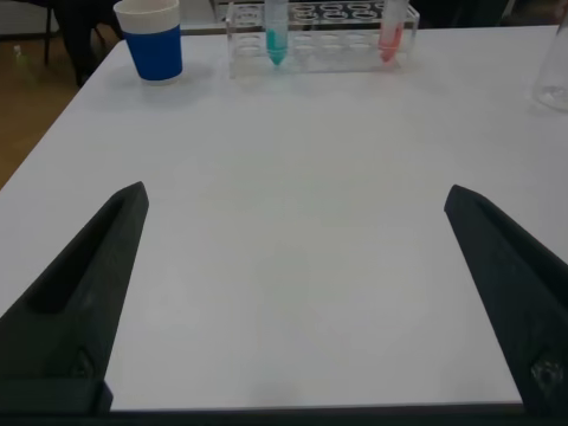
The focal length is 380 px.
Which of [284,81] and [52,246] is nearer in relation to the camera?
[52,246]

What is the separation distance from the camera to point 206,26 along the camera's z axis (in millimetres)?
1955

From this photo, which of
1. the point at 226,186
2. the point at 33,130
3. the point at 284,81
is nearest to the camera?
the point at 226,186

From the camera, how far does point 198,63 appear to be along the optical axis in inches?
21.13

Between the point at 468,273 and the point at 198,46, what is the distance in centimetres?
50.3

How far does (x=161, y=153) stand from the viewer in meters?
0.378

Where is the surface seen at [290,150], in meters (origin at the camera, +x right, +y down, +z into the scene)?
(0.006, -0.062, 0.383)

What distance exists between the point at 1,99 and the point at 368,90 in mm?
2282

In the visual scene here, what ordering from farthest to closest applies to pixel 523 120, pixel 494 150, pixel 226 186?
1. pixel 523 120
2. pixel 494 150
3. pixel 226 186

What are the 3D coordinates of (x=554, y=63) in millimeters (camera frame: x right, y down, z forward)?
(291, -161, 420)

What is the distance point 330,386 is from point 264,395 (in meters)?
0.038

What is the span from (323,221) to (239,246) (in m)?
0.071

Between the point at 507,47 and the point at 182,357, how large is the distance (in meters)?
0.622

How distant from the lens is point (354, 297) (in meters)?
0.260

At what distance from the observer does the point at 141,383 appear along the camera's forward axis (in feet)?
0.709

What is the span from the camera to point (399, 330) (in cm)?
24.3

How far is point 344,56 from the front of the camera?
0.509 metres

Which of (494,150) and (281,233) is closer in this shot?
(281,233)

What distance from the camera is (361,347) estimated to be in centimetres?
23.5

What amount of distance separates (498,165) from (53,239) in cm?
39.8

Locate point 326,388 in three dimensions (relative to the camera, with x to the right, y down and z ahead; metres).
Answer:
(0.024, 0.099, 0.217)

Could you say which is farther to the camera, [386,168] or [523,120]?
[523,120]

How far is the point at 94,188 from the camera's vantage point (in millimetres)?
340
